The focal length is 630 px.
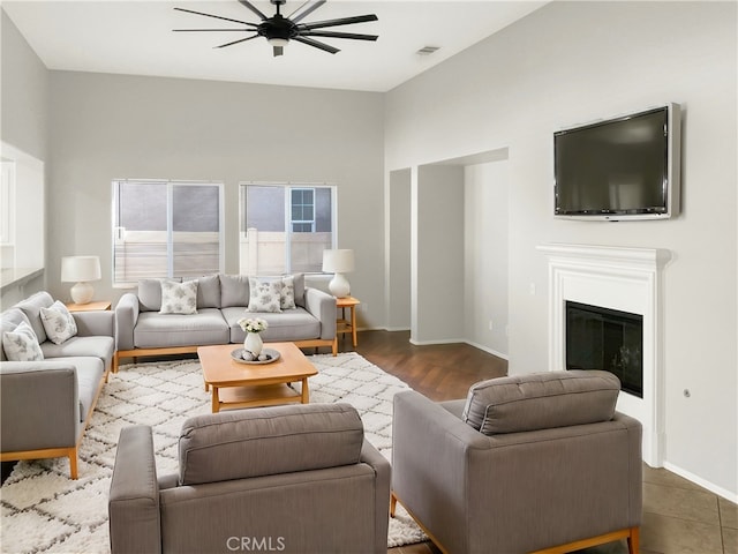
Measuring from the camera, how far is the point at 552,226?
4.98m

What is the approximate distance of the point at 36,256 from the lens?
6.73 m

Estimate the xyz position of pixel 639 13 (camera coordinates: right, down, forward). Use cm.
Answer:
(174, -170, 404)

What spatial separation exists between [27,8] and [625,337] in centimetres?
525

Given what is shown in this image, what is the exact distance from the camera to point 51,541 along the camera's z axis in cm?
283

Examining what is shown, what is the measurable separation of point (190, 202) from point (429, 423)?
592cm

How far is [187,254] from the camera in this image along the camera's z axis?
7789 mm

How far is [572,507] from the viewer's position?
255cm

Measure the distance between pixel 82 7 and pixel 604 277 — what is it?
4.56m

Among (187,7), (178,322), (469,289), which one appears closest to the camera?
(187,7)

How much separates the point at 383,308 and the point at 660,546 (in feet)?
19.2

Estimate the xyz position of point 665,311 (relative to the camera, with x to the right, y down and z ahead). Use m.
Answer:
(1.81, 0.21, 3.82)

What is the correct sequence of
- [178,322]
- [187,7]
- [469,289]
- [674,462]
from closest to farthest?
[674,462] < [187,7] < [178,322] < [469,289]

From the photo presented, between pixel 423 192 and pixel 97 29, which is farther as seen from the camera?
pixel 423 192

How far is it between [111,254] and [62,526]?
194 inches

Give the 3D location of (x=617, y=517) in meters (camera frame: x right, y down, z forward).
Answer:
(1.05, 1.02, 2.65)

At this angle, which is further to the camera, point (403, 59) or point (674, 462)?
point (403, 59)

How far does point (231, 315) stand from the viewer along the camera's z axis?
682 centimetres

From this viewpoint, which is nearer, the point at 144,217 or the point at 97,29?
the point at 97,29

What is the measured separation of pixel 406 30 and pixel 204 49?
6.88ft

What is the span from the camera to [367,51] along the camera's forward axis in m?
6.34

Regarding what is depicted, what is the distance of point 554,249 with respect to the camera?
15.6 feet

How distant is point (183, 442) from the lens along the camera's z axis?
6.72 feet
